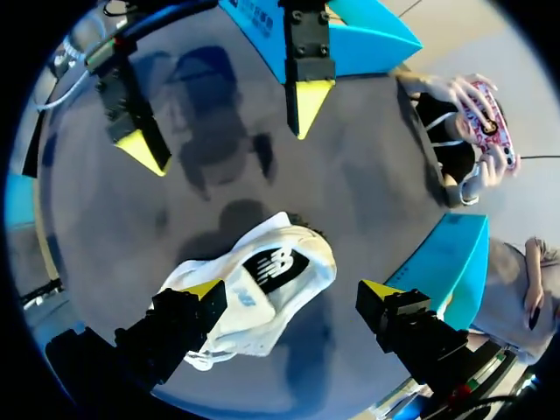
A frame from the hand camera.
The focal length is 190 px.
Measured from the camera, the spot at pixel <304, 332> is 27.8 cm away.
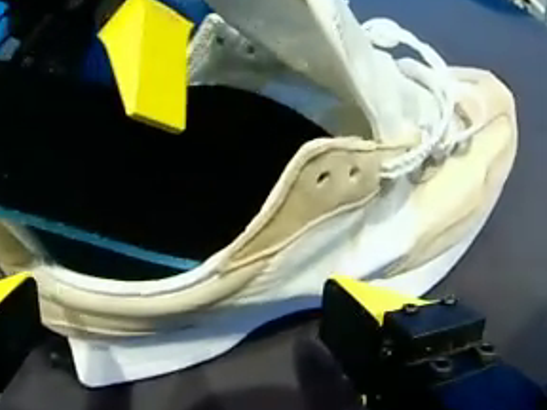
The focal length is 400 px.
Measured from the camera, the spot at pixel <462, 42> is 35.2 cm away.
